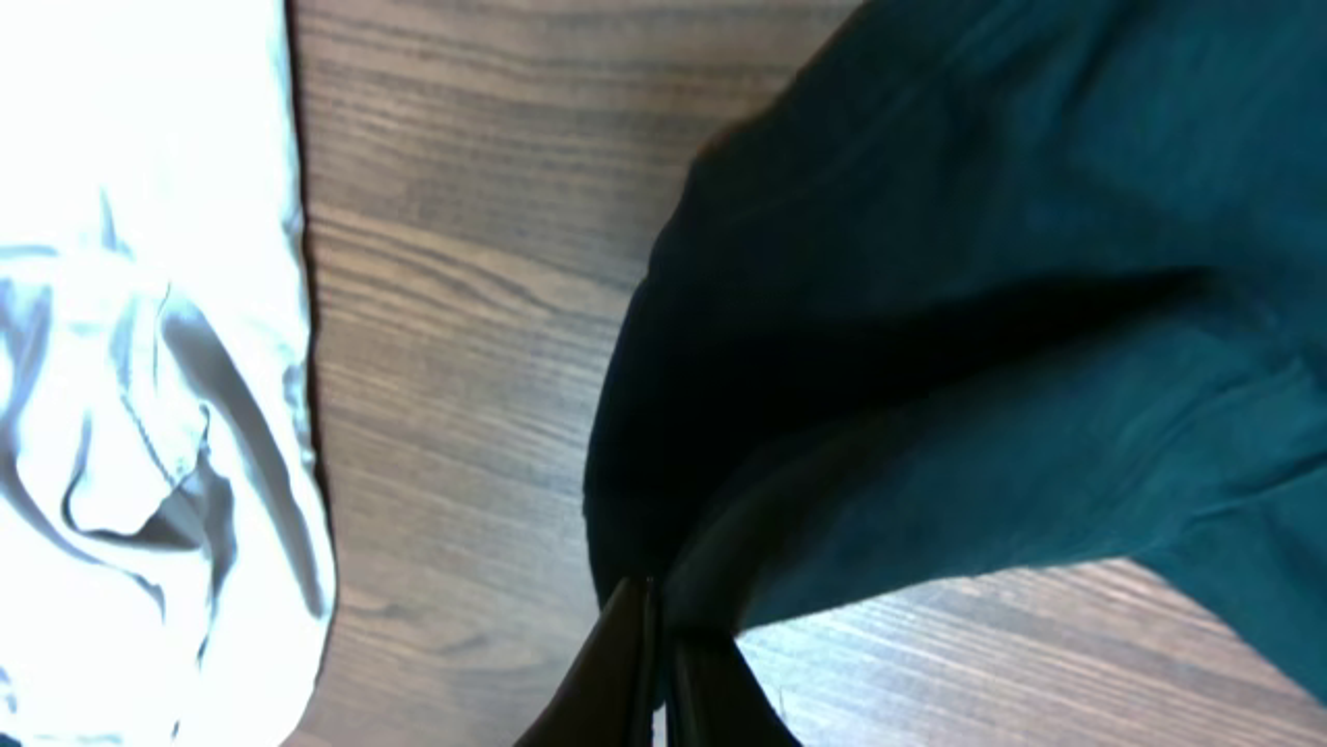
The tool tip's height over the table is 0.104 m.
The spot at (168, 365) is 0.029 m above the table.
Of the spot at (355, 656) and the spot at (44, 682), the spot at (44, 682) is higher.
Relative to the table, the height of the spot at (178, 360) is 0.027 m.
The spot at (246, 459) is 0.023 m above the table.
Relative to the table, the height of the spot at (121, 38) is 0.023 m.
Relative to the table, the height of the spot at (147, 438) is 0.040 m.
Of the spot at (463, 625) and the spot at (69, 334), the spot at (463, 625) is lower.
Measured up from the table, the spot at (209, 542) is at 0.029 m.
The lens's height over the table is 0.171 m.
